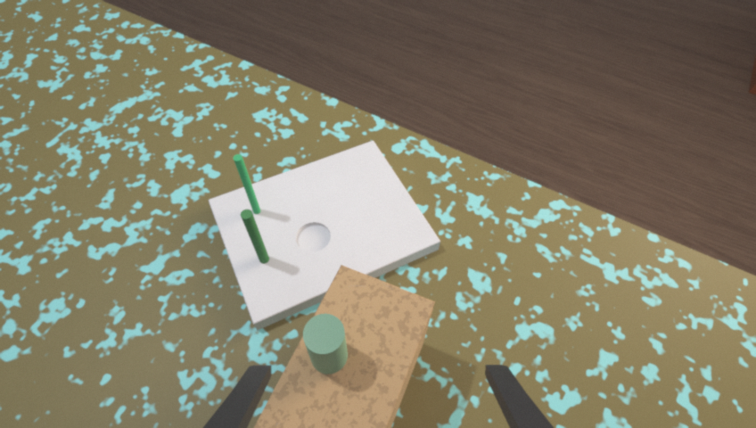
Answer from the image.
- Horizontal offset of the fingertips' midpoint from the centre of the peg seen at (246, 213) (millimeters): 117
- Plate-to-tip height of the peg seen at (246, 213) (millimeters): 50
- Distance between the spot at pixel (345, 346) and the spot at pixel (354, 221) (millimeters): 123
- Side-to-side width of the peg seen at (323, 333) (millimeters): 16
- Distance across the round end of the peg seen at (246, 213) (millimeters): 6
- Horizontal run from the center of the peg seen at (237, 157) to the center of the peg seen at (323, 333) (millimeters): 124
